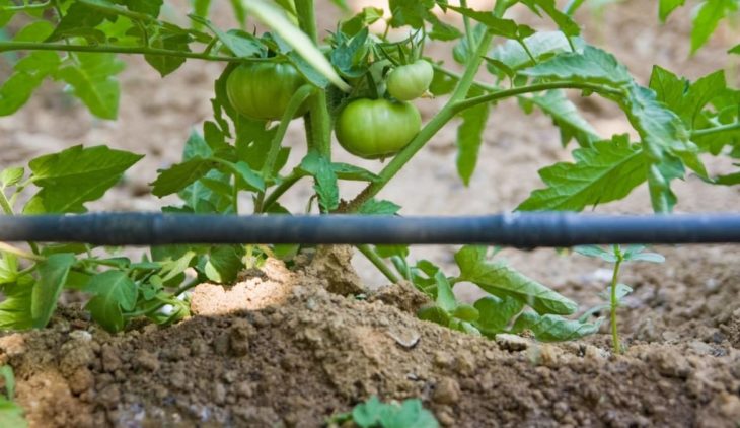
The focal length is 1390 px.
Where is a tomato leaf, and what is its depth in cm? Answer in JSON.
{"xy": [509, 282], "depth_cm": 89.2}
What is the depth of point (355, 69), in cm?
84.9
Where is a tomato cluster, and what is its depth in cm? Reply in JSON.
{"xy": [354, 119], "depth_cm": 85.6}
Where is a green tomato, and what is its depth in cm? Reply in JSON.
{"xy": [376, 127], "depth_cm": 85.4}
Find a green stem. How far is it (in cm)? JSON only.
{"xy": [426, 129], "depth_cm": 88.4}
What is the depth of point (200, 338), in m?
0.799
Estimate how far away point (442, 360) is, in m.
0.780
